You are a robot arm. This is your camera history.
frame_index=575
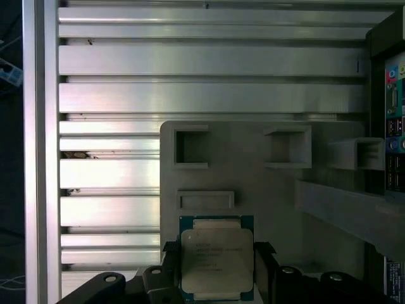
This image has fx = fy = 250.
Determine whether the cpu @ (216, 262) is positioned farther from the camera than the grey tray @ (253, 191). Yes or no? No
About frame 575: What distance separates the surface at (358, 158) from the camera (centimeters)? 24.8 cm
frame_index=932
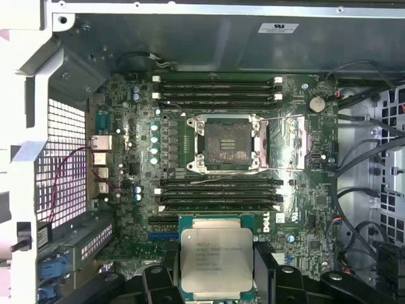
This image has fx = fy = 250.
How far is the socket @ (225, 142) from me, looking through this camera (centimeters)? 31.8 cm
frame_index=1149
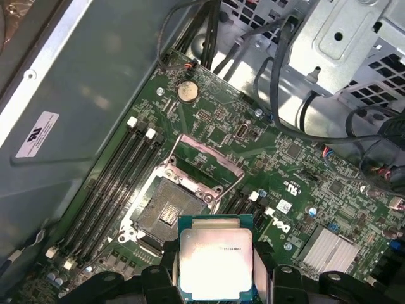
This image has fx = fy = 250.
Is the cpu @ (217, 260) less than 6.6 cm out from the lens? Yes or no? No
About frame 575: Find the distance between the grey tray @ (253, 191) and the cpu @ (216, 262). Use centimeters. 13.0 cm
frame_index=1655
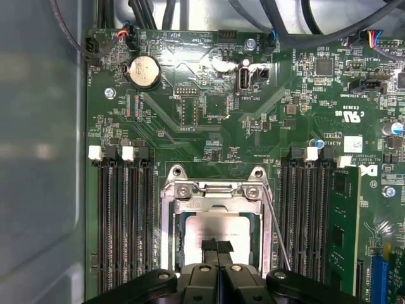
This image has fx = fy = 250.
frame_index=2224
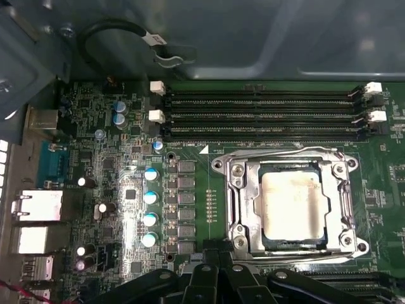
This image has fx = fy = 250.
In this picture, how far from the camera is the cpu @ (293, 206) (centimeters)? 16.3 cm
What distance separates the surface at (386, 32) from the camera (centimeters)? 14.0 cm
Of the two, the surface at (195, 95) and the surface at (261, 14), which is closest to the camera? The surface at (261, 14)
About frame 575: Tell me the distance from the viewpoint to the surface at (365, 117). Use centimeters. 26.8 cm
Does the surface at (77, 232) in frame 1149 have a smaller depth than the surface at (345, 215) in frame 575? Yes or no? No
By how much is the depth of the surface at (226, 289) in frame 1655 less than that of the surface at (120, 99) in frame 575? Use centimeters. 15.5 cm
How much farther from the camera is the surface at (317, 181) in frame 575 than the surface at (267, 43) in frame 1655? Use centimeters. 10.1 cm
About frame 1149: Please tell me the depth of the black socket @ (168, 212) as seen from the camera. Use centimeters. 25.6 cm
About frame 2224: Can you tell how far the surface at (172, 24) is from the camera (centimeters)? 13.6 cm
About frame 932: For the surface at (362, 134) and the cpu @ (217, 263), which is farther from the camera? The surface at (362, 134)
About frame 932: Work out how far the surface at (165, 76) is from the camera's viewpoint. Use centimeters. 31.8 cm
